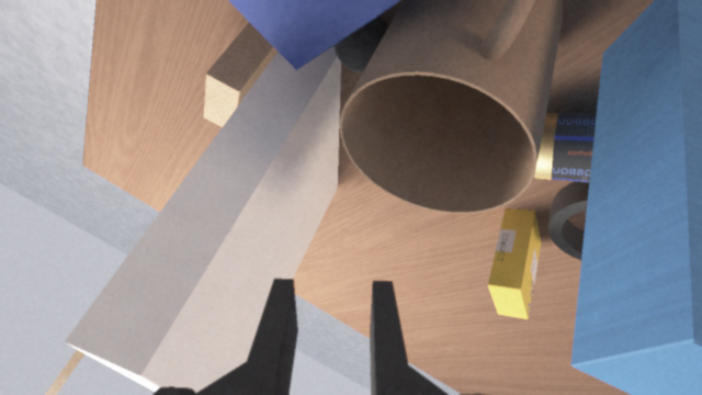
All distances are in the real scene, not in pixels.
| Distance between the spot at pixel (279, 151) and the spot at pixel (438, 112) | 10.9 centimetres |
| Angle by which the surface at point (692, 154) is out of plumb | 0 degrees |
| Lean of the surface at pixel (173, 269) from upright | 0 degrees |
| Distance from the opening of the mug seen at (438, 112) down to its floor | 11.4 centimetres |
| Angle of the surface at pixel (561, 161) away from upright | 70 degrees |
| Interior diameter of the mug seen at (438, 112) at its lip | 9.5 centimetres |
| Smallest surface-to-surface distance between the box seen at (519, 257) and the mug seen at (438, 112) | 14.6 centimetres |
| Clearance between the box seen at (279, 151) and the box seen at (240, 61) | 0.8 centimetres |
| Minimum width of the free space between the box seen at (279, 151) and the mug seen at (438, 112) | 5.8 centimetres |
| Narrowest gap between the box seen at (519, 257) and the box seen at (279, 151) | 16.9 centimetres |
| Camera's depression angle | 31 degrees |
